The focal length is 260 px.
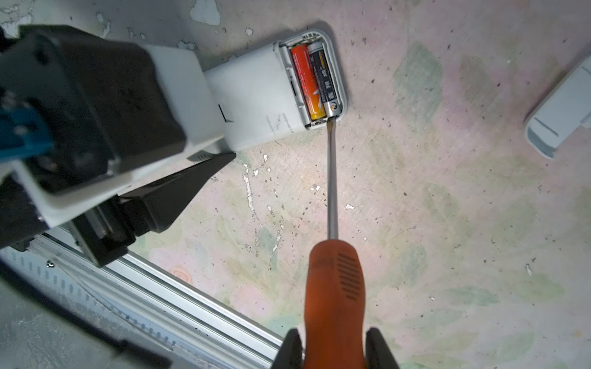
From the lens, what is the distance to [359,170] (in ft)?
0.65

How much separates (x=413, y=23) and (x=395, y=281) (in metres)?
0.19

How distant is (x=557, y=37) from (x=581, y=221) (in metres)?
0.12

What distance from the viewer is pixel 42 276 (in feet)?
1.25

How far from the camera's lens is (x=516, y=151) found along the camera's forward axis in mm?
159

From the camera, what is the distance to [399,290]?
23.1cm

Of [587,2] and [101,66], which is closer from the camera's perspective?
[101,66]

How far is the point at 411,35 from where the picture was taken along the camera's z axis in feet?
0.51

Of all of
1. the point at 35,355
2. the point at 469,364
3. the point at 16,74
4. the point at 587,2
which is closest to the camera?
the point at 16,74

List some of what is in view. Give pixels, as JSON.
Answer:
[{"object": "orange-handled screwdriver", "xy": [332, 279]}]

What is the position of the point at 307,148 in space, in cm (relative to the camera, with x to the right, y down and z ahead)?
(1.1, -2.5, 20.4)

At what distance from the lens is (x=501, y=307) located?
0.680ft

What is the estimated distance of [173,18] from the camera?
0.20 metres

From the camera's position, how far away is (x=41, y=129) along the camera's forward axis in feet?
0.25

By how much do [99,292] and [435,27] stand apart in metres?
0.44

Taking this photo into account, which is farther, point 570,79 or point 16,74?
point 570,79

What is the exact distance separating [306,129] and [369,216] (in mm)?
83

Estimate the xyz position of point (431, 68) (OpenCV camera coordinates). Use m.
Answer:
(0.086, -0.067, 0.157)
